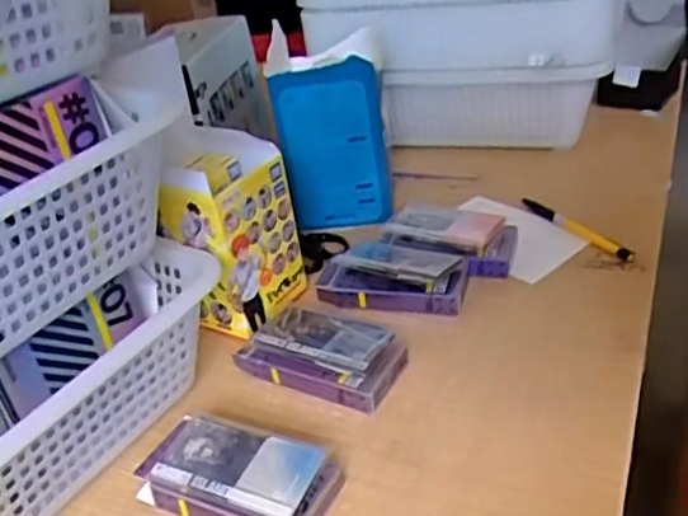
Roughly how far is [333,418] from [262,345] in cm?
8.3

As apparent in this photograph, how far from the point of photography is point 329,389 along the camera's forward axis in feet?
1.762

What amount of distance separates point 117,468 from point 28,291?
0.160 m

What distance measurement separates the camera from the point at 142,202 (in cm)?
47.7

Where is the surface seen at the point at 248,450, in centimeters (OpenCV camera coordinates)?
(-6.1, 12.2, 46.3)

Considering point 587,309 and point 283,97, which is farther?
point 283,97

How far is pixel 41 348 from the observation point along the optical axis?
0.481 meters

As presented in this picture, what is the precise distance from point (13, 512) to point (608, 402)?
15.51 inches

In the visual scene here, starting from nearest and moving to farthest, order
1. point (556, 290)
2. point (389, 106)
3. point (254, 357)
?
point (254, 357), point (556, 290), point (389, 106)

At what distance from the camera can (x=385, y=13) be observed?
34.75 inches

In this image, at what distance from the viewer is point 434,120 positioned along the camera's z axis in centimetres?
88.2

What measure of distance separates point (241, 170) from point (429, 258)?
18.3 centimetres

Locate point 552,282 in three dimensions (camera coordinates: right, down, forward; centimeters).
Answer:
(18.3, 2.2, 63.9)

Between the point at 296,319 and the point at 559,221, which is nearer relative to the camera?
the point at 296,319

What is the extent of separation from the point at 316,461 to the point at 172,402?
0.477ft

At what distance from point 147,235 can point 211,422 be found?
13.3 cm

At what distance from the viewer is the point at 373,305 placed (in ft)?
2.067

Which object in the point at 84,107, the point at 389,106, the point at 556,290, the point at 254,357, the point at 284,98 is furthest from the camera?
the point at 389,106

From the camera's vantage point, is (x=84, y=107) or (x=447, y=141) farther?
(x=447, y=141)

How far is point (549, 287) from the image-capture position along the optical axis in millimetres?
634

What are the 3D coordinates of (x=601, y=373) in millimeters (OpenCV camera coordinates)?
(192, 86, 544)

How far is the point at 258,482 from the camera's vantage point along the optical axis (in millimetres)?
442

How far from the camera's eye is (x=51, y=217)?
410 millimetres
